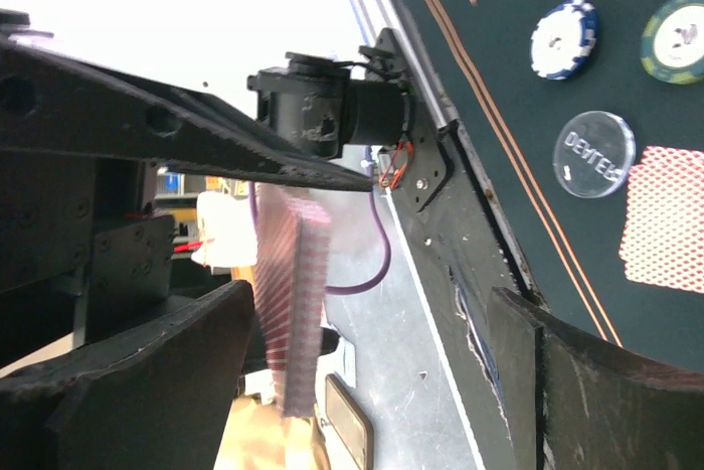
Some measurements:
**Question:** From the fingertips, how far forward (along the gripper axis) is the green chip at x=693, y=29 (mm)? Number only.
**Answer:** 117

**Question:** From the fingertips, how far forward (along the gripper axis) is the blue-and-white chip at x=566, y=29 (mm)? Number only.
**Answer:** 172

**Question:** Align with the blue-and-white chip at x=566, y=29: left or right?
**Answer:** right

